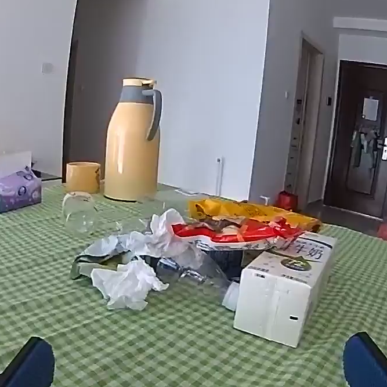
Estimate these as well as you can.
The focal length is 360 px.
how far between the trash at (x=154, y=257) and point (x=108, y=256)
Tell me briefly.

The straight-line distance between the trash at (x=154, y=257) and point (x=108, y=256) is 6.4 centimetres.

how far between point (x=332, y=183) and point (x=62, y=75)
Tell me briefly.

The straight-line distance between point (x=332, y=183) and point (x=62, y=75) is 382.7 centimetres.

how far between point (x=238, y=265) and point (x=97, y=364)
Tell me briefly.

The straight-line distance between point (x=238, y=265) and point (x=97, y=364) is 20.3 centimetres.

how far between point (x=12, y=142) and point (x=199, y=353)
Tell me briefly.

The straight-line distance between point (x=12, y=142) and point (x=199, y=353) is 289.4 centimetres.

Could you estimate how far the trash at (x=154, y=257) is from the camera? Tell me briefly.

The distance between the lens and the trash at (x=154, y=257) is 42.3 centimetres.

camera to point (x=108, y=256) distance pls
Tell me briefly.

The distance between the lens and point (x=108, y=256) is 44.1 centimetres.

At what distance from the camera does point (x=12, y=142) appear? Tell me briefly.

Along the camera's viewing axis, point (x=12, y=142) is 270.0 centimetres out.

What depth would a depth sensor at the camera report for point (x=62, y=75)? Tell me briefly.

Relative to the camera, point (x=62, y=75) sits at a depth of 296.2 centimetres.

